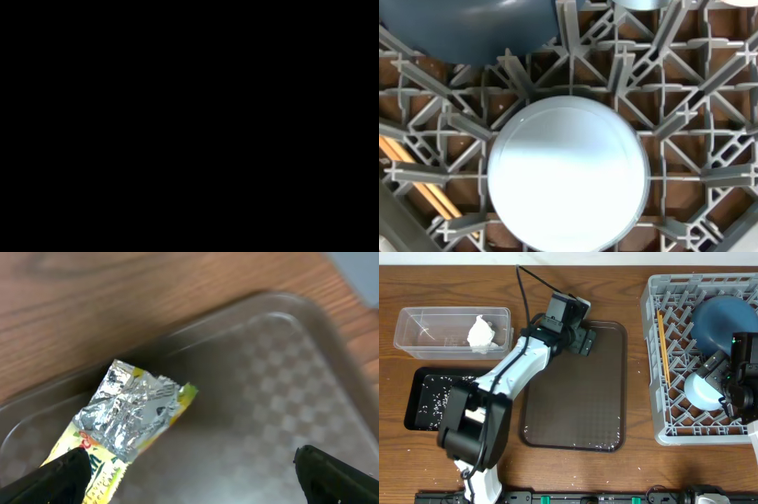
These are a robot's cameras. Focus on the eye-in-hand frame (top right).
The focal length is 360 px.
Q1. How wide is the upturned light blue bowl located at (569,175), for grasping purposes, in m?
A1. 0.101 meters

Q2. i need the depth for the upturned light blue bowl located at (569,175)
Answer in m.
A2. 0.219 meters

